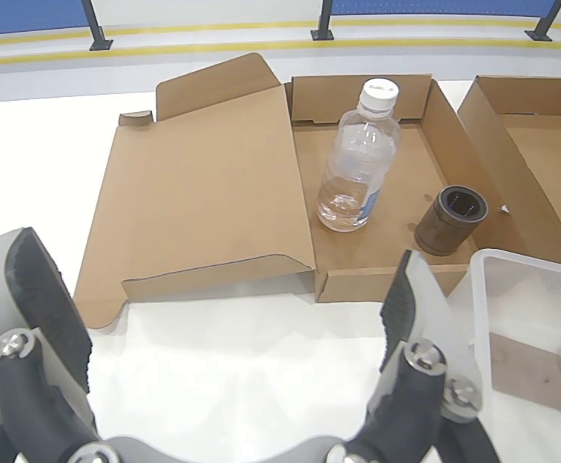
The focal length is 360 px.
If I'm looking through this camera, how far away is the dark cylindrical bearing at (453, 220)?
Options: 210 mm | 1419 mm | 751 mm | 398 mm

398 mm

camera-to-point at (38, 150) minus camera-to-point at (560, 410)?
Options: 140 mm | 78 mm

140 mm

Quick one: depth of the point at (176, 208)?
Options: 895 mm | 428 mm

428 mm

